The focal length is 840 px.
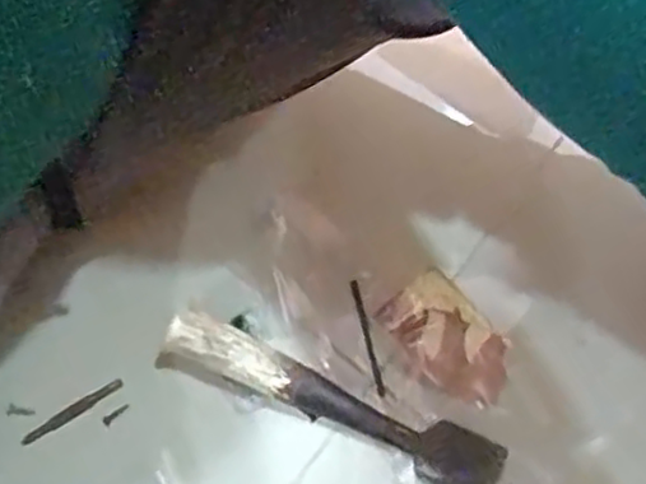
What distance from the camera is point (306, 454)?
0.491 m

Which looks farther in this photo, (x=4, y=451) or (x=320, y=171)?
(x=320, y=171)

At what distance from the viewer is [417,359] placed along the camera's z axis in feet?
1.669

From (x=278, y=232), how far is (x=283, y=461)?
0.458 ft

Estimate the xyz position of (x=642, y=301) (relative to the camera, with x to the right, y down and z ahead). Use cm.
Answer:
(20.6, 3.8, 53.4)

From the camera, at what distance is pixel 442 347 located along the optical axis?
51.0 cm

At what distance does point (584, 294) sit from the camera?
55.5cm

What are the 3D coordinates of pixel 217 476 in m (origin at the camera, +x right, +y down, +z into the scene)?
(-0.061, 0.136, 0.489)

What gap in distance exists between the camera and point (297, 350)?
0.515 meters

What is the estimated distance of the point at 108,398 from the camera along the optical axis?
1.655ft

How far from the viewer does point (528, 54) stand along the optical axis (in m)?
0.302

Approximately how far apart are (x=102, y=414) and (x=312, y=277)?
0.487ft

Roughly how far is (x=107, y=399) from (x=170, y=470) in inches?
2.24

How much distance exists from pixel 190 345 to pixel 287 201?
0.367 feet

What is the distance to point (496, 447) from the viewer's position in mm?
490

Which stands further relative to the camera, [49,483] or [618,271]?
[618,271]

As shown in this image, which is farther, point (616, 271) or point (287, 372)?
point (616, 271)

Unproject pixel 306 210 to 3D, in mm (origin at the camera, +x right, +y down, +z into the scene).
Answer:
(-10, -20, 535)

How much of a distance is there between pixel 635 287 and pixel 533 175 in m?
0.102

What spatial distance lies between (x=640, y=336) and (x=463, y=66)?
0.716 feet

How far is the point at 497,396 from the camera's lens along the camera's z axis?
0.500 m
